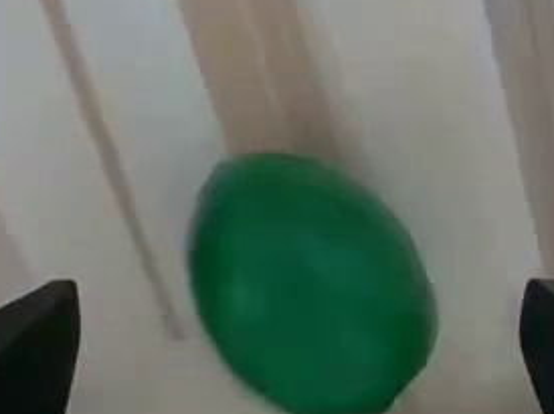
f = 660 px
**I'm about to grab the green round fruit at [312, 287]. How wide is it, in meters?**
Approx. 0.084 m

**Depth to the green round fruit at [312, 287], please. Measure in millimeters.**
Approx. 180 mm

